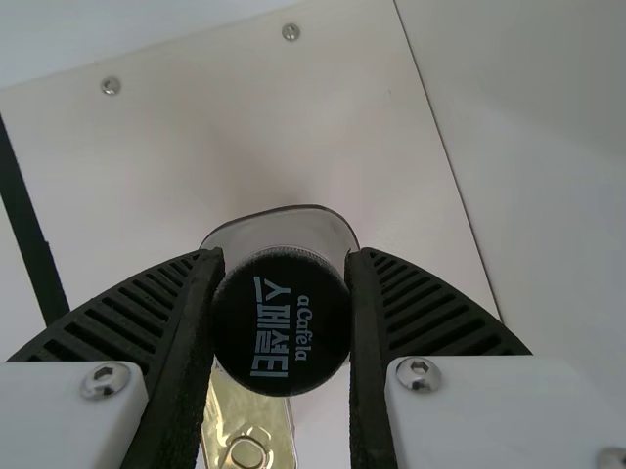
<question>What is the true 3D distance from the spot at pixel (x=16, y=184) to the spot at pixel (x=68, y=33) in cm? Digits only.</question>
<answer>11.0</answer>
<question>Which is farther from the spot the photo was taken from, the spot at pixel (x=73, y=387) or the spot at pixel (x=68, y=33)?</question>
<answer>spot at pixel (x=68, y=33)</answer>
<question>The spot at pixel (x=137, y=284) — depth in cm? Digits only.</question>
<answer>9.7</answer>
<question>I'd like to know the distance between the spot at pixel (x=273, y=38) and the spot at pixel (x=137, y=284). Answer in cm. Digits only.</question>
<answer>24.5</answer>
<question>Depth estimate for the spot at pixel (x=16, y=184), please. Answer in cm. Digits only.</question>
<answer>26.9</answer>
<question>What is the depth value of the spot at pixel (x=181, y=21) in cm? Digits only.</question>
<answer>27.3</answer>
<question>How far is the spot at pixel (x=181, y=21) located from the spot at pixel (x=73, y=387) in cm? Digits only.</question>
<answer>28.2</answer>
